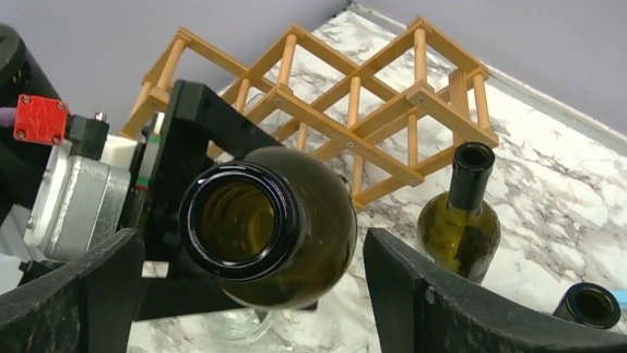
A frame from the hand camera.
- lateral gap from the jaws to the wooden wine rack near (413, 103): right 0.154 m
- the bottle near (458, 220) offset from gripper (L/R): right 0.167 m
- fingertip approach distance the wooden wine rack: 0.297 m
